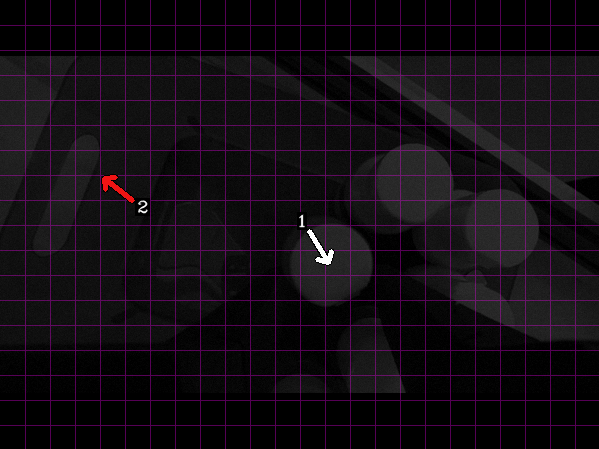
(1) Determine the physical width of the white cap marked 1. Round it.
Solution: 1 inch
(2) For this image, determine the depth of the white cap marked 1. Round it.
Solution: 4 inches
